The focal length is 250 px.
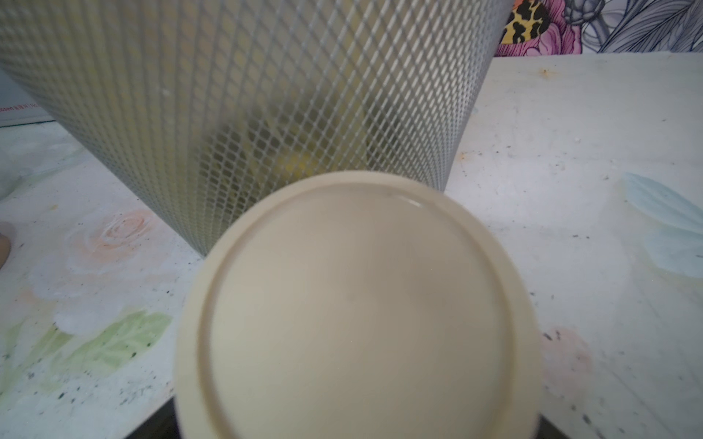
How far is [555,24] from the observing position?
1.085 ft

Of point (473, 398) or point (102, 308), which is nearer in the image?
point (473, 398)

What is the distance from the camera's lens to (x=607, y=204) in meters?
0.169

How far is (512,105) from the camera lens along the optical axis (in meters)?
0.253

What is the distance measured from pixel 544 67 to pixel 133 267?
0.454 metres

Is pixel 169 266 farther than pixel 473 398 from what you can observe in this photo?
Yes

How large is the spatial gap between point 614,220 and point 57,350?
34.3 cm

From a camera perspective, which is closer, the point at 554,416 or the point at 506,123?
the point at 554,416

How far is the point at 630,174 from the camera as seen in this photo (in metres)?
0.184

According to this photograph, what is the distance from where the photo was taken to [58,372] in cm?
12.8

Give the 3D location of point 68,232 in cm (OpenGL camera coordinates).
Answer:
(-21.2, -0.2, -18.9)

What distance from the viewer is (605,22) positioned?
0.322m

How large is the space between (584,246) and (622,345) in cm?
5.6

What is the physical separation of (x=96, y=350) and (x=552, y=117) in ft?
1.261

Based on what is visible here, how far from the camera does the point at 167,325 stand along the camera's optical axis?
5.44 inches

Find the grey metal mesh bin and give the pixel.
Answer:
(266, 94)

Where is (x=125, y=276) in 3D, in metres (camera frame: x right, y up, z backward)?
(-0.143, -0.028, -0.160)

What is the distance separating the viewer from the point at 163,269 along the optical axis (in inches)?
6.33
